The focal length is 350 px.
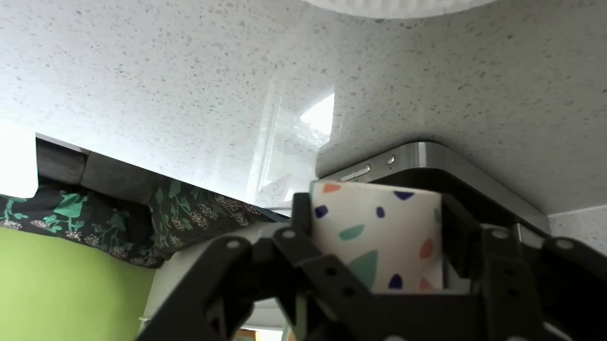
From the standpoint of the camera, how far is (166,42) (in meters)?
0.250

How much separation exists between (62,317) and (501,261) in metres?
2.156

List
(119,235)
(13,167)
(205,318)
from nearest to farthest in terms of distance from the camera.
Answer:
(205,318) → (13,167) → (119,235)

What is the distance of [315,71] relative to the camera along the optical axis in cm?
25.9

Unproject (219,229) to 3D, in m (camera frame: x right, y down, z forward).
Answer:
(-0.310, 0.209, 1.242)

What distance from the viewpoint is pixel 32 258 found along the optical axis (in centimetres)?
171.0

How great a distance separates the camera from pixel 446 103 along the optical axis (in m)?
0.276

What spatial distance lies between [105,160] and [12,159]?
0.471 metres

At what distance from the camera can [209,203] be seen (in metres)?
1.104

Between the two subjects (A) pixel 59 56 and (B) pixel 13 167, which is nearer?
(A) pixel 59 56

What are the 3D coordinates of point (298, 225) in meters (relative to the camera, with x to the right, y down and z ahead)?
(-0.003, 0.020, 0.132)

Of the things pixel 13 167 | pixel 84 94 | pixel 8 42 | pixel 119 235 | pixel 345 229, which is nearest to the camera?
pixel 345 229

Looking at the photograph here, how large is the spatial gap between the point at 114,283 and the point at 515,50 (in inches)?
84.83

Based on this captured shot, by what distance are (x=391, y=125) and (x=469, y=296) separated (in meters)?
0.231

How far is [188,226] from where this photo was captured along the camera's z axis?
1.300m

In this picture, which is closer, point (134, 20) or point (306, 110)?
point (134, 20)

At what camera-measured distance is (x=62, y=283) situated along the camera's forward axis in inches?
68.90

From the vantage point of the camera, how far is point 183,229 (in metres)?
1.342

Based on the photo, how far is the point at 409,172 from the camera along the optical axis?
31.1cm

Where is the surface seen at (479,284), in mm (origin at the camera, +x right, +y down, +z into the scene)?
(52, 34, 105)

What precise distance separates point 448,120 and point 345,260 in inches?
7.94

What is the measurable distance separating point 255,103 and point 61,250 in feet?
6.489

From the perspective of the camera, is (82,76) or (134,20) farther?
(82,76)
